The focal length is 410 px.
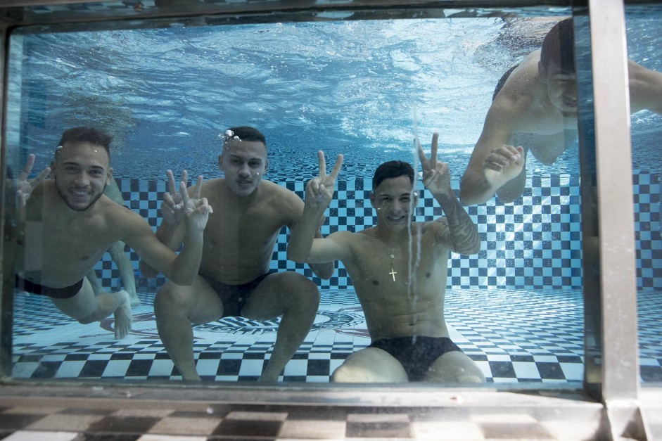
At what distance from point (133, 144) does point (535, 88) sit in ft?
17.7

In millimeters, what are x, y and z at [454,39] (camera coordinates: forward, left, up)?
(3828, -1168, 1712)

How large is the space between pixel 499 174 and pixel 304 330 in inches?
74.8

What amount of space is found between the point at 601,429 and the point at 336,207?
20.3 feet

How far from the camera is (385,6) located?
5.30ft

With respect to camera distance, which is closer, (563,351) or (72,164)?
(72,164)

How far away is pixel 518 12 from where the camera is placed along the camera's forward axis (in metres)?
1.82

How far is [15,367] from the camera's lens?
1.72 metres

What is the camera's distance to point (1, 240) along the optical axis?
5.37 ft

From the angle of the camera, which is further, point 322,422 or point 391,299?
point 391,299

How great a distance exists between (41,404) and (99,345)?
123 inches

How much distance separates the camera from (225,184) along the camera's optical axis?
137 inches

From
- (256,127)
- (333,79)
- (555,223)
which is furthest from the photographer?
(256,127)

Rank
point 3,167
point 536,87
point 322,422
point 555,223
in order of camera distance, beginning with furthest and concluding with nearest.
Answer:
point 555,223 > point 536,87 > point 3,167 > point 322,422

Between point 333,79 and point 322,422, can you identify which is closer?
point 322,422

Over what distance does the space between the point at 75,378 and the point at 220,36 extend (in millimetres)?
3126

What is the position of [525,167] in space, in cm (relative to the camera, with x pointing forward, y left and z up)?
(396, -190, 52)

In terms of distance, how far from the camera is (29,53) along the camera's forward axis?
6.36ft

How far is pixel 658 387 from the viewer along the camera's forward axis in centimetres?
135

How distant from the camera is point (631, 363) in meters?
1.20

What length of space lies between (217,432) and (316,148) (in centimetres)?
666

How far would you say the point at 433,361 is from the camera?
8.71 ft

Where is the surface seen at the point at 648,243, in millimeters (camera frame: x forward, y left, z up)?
(4133, -3237, -229)
